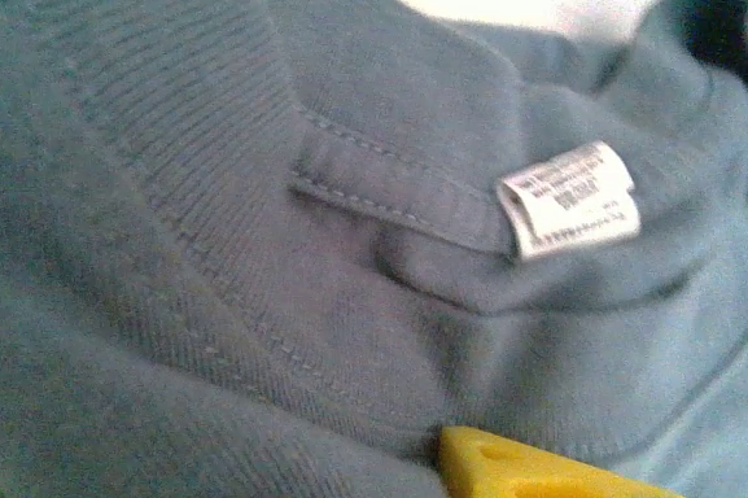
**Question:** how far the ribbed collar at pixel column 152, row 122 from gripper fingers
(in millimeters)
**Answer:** 65 millimeters

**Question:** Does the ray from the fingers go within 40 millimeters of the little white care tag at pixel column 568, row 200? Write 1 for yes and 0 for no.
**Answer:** 0

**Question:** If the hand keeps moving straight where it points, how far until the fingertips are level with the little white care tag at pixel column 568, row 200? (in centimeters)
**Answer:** 3 centimeters

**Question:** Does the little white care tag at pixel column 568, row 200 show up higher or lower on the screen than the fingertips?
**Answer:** higher

